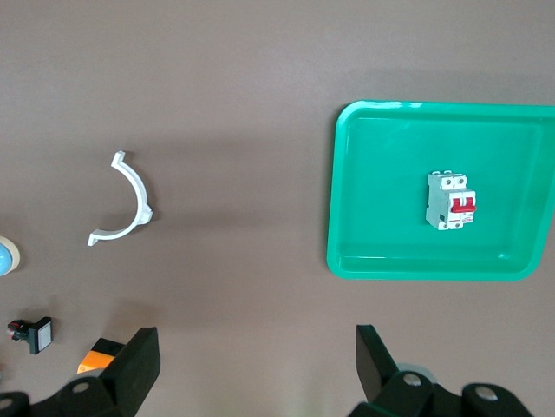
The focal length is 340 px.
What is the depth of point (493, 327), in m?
0.58
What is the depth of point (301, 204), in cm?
51.2
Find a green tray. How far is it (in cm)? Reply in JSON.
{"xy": [390, 142], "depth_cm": 48.7}
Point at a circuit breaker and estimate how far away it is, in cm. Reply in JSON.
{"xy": [452, 201], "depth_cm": 44.5}
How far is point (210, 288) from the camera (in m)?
0.55
